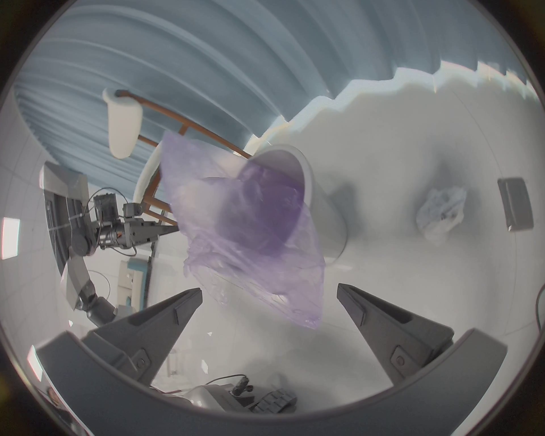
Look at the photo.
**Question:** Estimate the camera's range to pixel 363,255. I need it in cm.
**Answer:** Estimated at 29.5 cm.

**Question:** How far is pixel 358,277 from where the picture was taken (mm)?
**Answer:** I'd say 288 mm.

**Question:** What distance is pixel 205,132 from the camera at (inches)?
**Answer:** It's roughly 22.0 in from the lens.

